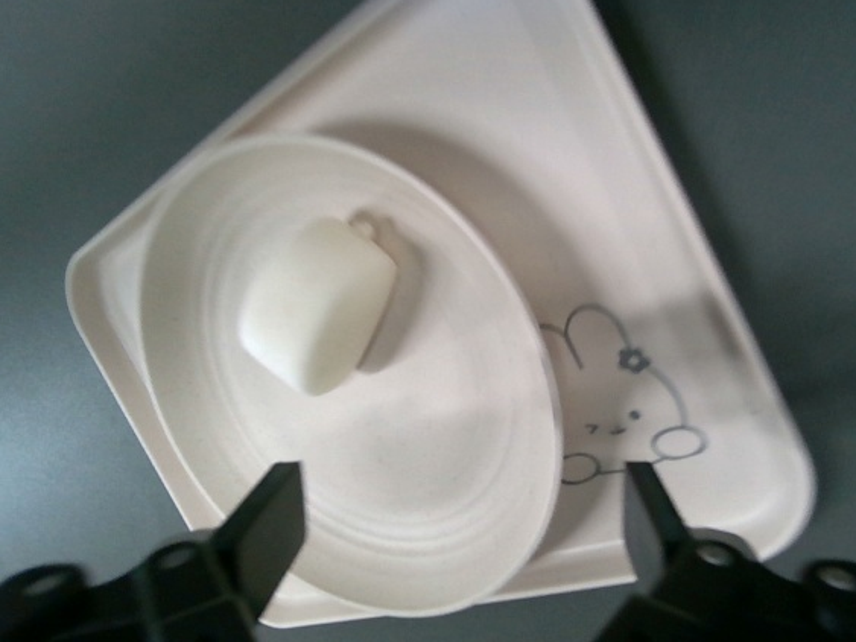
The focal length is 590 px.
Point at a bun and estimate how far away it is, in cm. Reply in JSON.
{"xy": [315, 305], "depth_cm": 20.2}
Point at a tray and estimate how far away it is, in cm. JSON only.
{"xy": [511, 81], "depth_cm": 18.7}
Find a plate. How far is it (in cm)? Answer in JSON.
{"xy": [434, 498], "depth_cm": 24.0}
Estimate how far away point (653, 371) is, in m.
0.193
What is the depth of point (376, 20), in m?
0.202
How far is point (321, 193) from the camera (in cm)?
22.5
